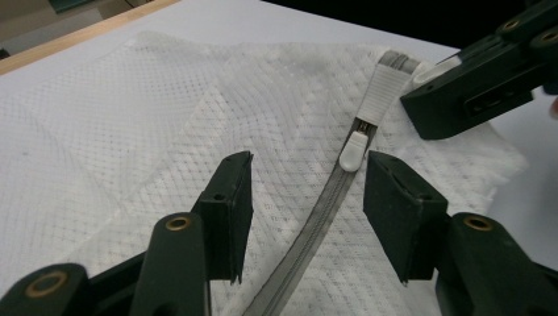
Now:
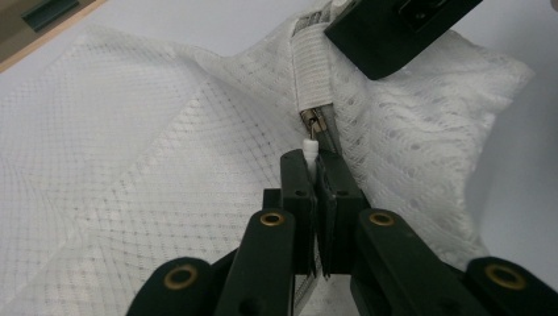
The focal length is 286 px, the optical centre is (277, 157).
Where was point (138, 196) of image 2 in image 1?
[182, 190]
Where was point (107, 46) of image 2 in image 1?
[153, 52]
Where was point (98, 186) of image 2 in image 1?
[143, 175]
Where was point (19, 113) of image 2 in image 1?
[65, 97]
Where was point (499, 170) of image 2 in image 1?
hidden
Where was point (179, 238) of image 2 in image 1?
hidden
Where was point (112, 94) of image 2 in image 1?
[158, 96]
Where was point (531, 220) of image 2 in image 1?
hidden
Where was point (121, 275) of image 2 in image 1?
hidden
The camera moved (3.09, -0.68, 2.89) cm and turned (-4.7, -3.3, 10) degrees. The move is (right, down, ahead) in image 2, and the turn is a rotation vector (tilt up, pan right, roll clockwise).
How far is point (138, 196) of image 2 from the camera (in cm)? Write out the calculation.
In image 1: (182, 190)
Lens distortion: small
Corrected for the turn = (182, 190) rotated by (4.7, 3.3, -10) degrees = (206, 180)
Parallax in x = 206 − 138 = 68 px
Pixels from centre = 206 − 277 = -71 px
Depth = (focal length × move right − pixels from centre × move ahead) / parallax = (286 × 3.09 − (-71) × 2.89) / 68 = (883.74 − (-205.19)) / 68 = 1088.93 / 68 = 16.0 cm
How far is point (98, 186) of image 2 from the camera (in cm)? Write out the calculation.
In image 1: (143, 175)
Lens distortion: small
Corrected for the turn = (143, 175) rotated by (4.7, 3.3, -10) degrees = (166, 172)
Parallax in x = 166 − 98 = 68 px
Pixels from centre = 166 − 277 = -111 px
Depth = (focal length × move right − pixels from centre × move ahead) / parallax = (286 × 3.09 − (-111) × 2.89) / 68 = (883.74 − (-320.79)) / 68 = 1204.53 / 68 = 17.7 cm
